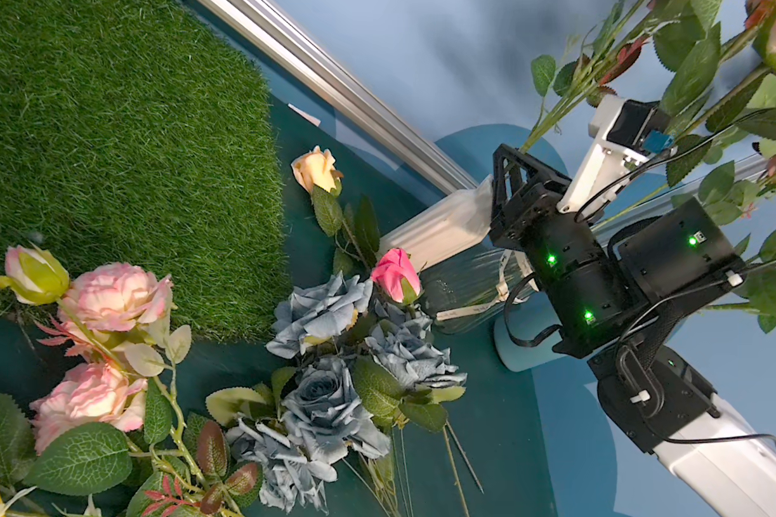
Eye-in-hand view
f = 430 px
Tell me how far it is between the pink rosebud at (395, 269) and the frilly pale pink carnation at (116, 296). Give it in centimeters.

About 26 cm

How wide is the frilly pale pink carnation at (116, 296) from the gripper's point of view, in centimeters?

About 4 cm

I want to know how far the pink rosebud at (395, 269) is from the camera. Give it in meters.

About 0.43 m

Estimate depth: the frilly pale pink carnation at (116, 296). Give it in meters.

About 0.25 m

